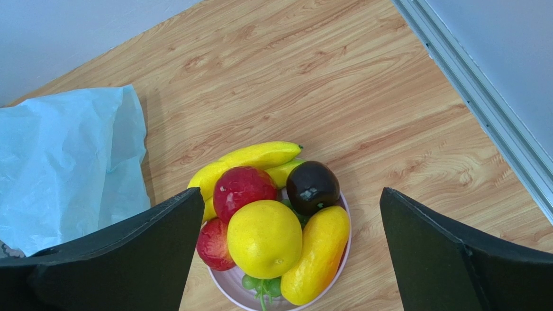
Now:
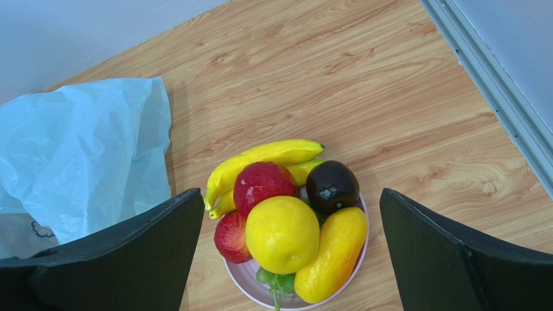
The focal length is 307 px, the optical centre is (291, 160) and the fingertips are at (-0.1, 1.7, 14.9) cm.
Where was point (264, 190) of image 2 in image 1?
[243, 195]
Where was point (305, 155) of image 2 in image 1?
[284, 157]
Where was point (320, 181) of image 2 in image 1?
[300, 183]
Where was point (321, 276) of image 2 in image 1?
[307, 277]
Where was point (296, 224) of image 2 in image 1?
[278, 228]
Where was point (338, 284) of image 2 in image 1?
[324, 284]
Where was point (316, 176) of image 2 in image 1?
[295, 178]
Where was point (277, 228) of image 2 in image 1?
[258, 233]
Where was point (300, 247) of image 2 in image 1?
[283, 251]
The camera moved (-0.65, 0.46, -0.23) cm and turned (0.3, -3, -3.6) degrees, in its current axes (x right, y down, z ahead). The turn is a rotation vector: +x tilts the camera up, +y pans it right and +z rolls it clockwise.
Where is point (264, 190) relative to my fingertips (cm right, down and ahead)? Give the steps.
Same point in image 1: (243, 195)
Lens distortion: small
With the camera's turn undone = (243, 195) rotated by (-0.3, 3, 3.6) degrees = (257, 194)
Parallax in x = 257 - 264 = -7 px, too small to triangulate
Depth ~ 34.0 cm
Right of the camera = (x - centre x) * depth / focal length = (264 - 291) * 34.0 / 307 = -3.0 cm
Down from the camera = (y - centre y) * depth / focal length = (190 - 160) * 34.0 / 307 = 3.3 cm
Offset = (right, down, depth) - fingertips = (-3.0, 3.3, 34.0) - (-0.1, 1.7, 14.9) = (-2.9, 1.6, 19.1) cm
Would closing now pinch that exact spot? no
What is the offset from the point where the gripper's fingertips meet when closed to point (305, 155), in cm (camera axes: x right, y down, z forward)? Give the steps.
Same point in image 1: (284, 157)
Lens distortion: small
With the camera's turn undone = (284, 157) rotated by (-0.3, 3, 3.6) degrees = (300, 159)
Parallax in x = 300 - 305 = -5 px, too small to triangulate
Depth ~ 39.3 cm
Right of the camera = (x - centre x) * depth / focal length = (305 - 291) * 39.3 / 307 = 1.8 cm
Down from the camera = (y - centre y) * depth / focal length = (155 - 160) * 39.3 / 307 = -0.6 cm
Offset = (right, down, depth) - fingertips = (1.8, -0.6, 39.3) - (-0.1, 1.7, 14.9) = (1.9, -2.3, 24.4) cm
Would closing now pinch that exact spot? no
